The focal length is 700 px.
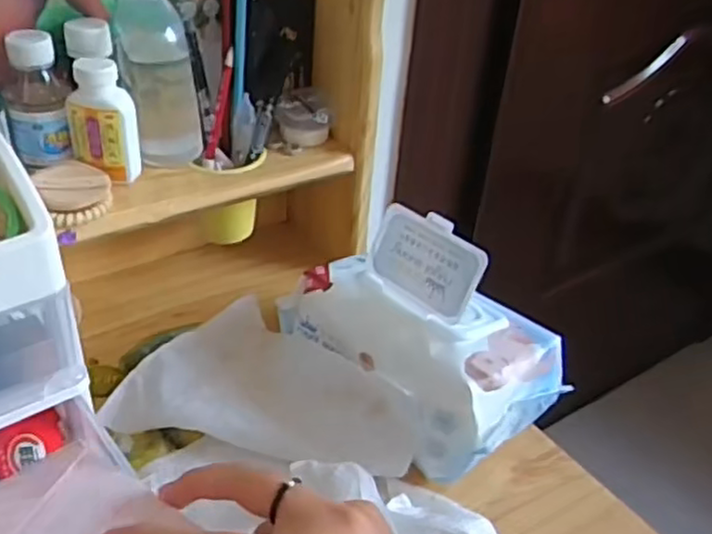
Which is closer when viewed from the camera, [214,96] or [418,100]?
[214,96]

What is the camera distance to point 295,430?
458 millimetres

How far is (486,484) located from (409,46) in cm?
45.0

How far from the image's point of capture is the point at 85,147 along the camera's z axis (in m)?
0.498

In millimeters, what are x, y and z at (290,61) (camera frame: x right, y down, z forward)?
(-53, -168, 575)

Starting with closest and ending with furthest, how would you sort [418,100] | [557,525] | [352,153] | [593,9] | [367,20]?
[557,525]
[367,20]
[352,153]
[418,100]
[593,9]

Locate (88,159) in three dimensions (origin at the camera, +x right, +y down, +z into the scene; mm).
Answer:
(-191, -77, 502)

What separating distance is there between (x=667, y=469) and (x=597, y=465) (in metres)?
0.197

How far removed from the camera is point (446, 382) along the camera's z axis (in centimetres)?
42.4

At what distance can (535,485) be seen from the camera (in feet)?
1.552

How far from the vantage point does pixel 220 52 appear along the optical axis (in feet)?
1.846

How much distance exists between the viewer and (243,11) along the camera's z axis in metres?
0.540

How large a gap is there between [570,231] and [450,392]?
2.346 ft

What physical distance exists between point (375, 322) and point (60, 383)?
0.658ft

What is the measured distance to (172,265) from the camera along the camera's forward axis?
0.660 meters

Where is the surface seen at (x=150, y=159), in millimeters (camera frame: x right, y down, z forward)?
(-160, -83, 547)

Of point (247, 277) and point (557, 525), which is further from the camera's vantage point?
point (247, 277)

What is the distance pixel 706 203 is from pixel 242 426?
1175mm

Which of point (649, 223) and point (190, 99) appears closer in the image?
point (190, 99)

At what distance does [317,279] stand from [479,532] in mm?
195

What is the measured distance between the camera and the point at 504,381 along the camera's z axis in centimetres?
42.8

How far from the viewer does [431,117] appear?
78.2 cm

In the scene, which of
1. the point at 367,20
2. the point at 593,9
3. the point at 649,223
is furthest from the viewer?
the point at 649,223
